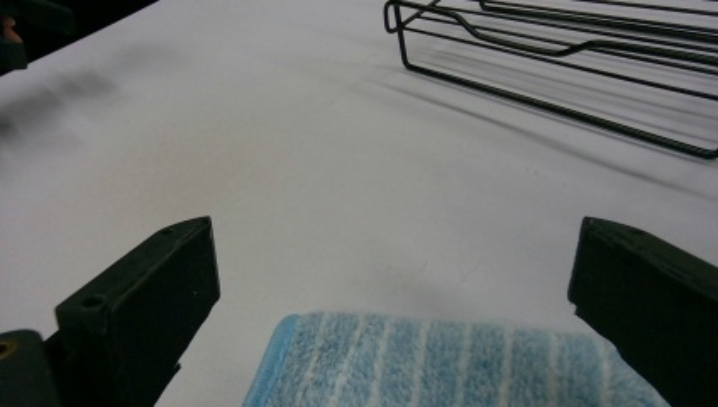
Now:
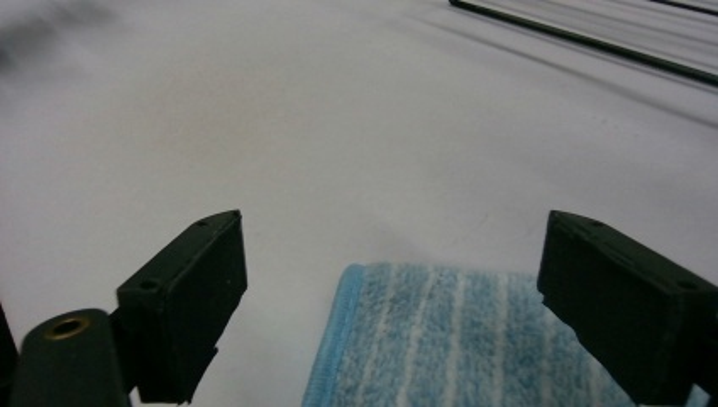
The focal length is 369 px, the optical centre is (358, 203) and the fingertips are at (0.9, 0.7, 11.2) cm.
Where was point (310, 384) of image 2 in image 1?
out of view
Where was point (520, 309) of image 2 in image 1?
[436, 355]
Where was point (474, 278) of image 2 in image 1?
[399, 326]
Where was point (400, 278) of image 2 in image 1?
[330, 328]
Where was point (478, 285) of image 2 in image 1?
[401, 333]
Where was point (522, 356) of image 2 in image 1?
[436, 401]
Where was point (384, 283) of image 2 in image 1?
[313, 332]
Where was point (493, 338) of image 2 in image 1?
[410, 384]
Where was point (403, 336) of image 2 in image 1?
[329, 384]
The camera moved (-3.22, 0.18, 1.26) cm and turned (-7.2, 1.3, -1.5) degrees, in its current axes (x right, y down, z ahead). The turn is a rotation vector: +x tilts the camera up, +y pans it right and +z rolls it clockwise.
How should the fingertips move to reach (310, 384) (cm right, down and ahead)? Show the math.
In image 1: out of view, so can't triangulate
Depth by eye: about 12.9 cm
Right of the camera = (x - centre x) * depth / focal length = (310 - 358) * 12.9 / 369 = -1.7 cm
Down from the camera = (y - centre y) * depth / focal length = (384 - 203) * 12.9 / 369 = 6.3 cm
Offset = (right, down, depth) - fingertips = (-1.7, 6.3, 12.9) - (0.9, 0.7, 11.2) = (-2.6, 5.6, 1.7) cm
Is that point where the fingertips would close? no
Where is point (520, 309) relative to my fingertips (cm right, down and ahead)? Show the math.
In image 1: (436, 355)
Lens distortion: small
With the camera's turn undone = (436, 355) rotated by (7.2, -1.3, 1.5) degrees = (421, 304)
Disparity in x = 421 - 520 = -99 px
Pixels from centre = 421 - 358 = 63 px
Depth = (focal length * move right - pixels from centre * move ahead) / disparity = (369 * (-3.22) - 63 * 1.26) / (-99) = (-1188.18 - 79.38) / (-99) = -1267.56 / (-99) = 12.8 cm
Right of the camera = (x - centre x) * depth / focal length = (520 - 358) * 12.8 / 369 = 5.6 cm
Down from the camera = (y - centre y) * depth / focal length = (309 - 203) * 12.8 / 369 = 3.7 cm
Offset = (right, down, depth) - fingertips = (5.6, 3.7, 12.8) - (0.9, 0.7, 11.2) = (4.7, 3.0, 1.6) cm
Is that point where the fingertips would close? no
